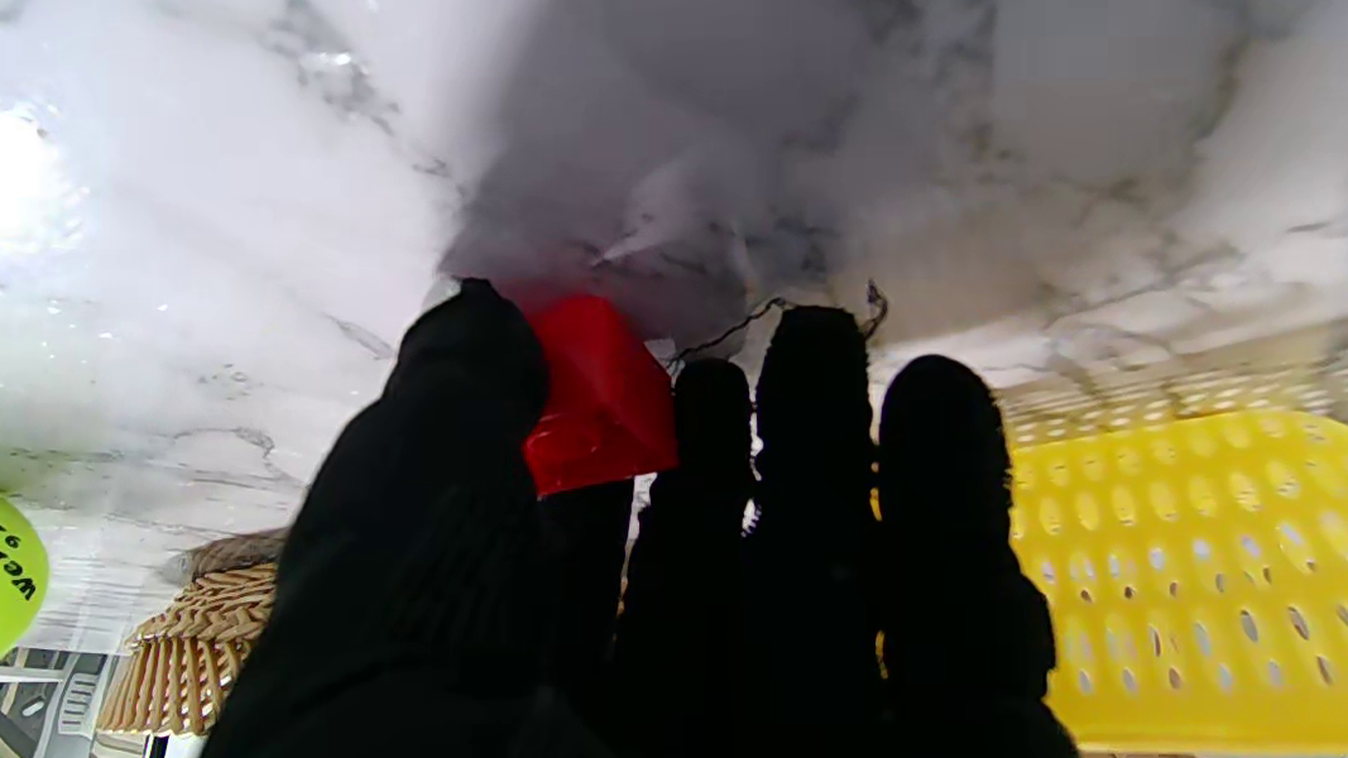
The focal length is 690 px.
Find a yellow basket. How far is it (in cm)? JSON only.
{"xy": [1245, 555], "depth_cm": 12.2}
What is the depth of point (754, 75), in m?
0.077
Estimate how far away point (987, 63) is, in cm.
7.5
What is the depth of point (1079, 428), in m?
0.155
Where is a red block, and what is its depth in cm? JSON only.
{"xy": [604, 435], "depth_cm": 11.4}
